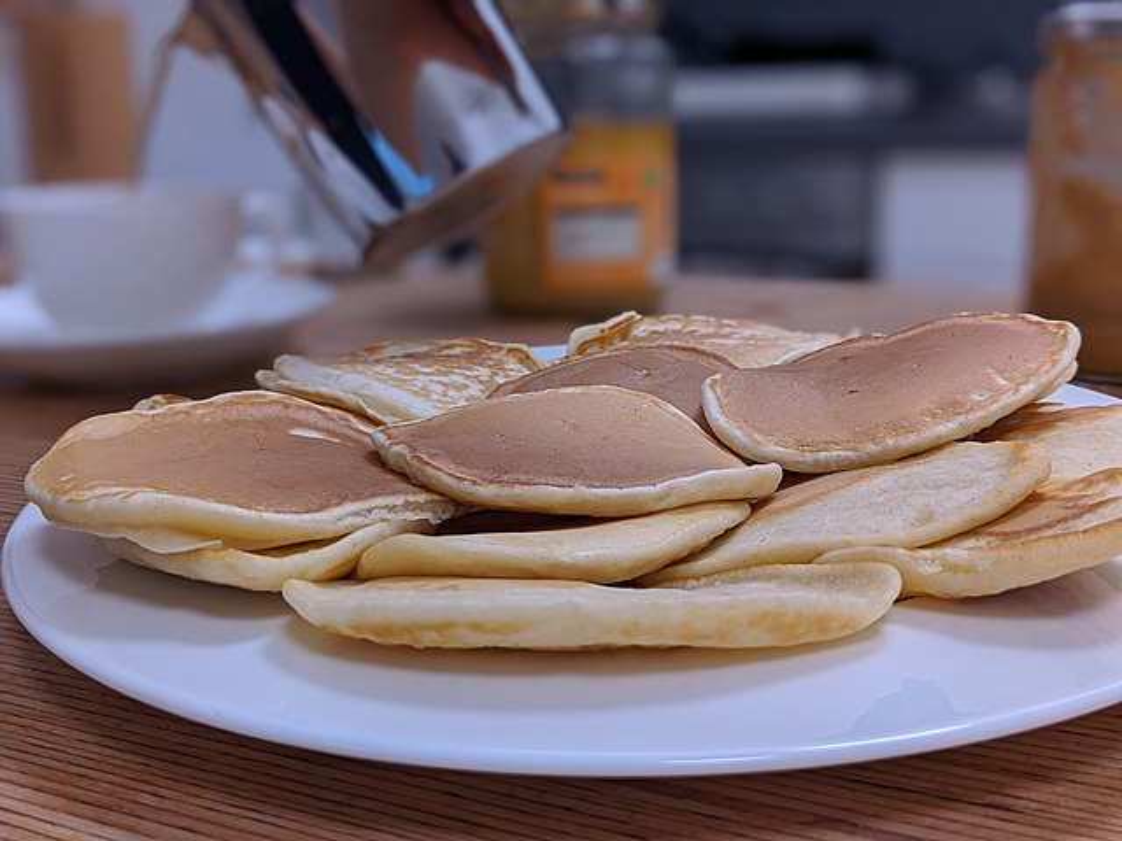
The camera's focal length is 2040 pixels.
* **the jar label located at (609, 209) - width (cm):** 6.5
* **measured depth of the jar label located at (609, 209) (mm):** 763
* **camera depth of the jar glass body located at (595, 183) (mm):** 760
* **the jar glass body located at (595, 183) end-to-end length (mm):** 110
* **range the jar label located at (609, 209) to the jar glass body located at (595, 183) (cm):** 1.1
